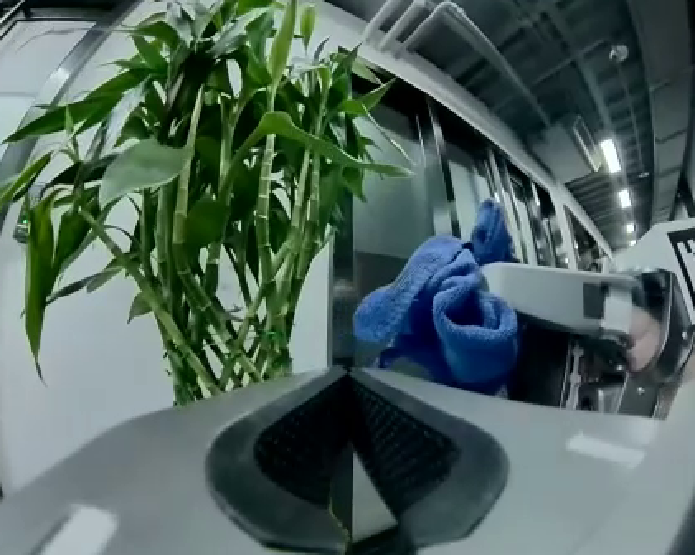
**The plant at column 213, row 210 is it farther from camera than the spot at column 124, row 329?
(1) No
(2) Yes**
1

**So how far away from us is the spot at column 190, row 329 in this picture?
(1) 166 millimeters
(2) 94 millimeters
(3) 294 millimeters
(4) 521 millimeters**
3

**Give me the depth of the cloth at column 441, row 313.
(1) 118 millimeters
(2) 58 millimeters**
1

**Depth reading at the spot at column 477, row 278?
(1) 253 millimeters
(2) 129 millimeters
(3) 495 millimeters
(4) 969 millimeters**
2

